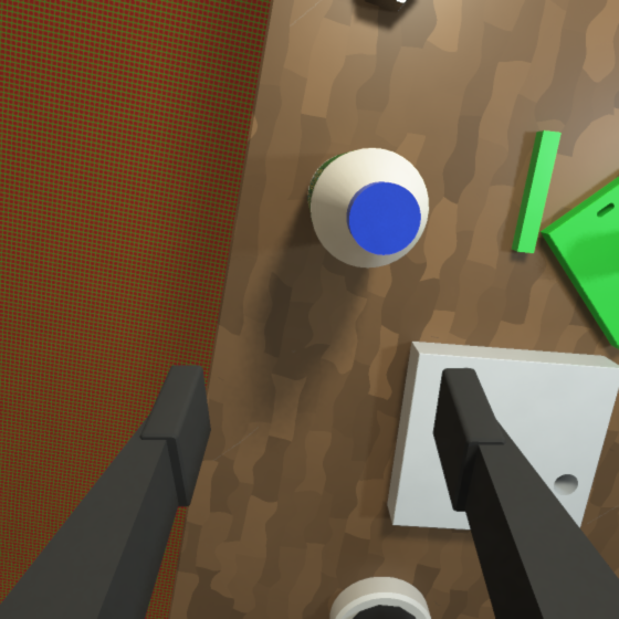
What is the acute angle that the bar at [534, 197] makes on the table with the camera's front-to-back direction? Approx. 10°.
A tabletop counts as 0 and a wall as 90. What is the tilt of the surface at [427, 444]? Approx. 0°.
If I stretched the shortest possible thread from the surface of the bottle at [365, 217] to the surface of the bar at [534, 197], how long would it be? Approx. 9.3 centimetres.
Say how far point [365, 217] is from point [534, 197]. Approx. 19.6 centimetres.
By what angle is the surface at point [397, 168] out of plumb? Approx. 29°.
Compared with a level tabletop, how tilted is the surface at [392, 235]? Approx. 0°.
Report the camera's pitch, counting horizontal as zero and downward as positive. Approx. 74°.
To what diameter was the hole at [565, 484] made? Approx. 1.9 centimetres.
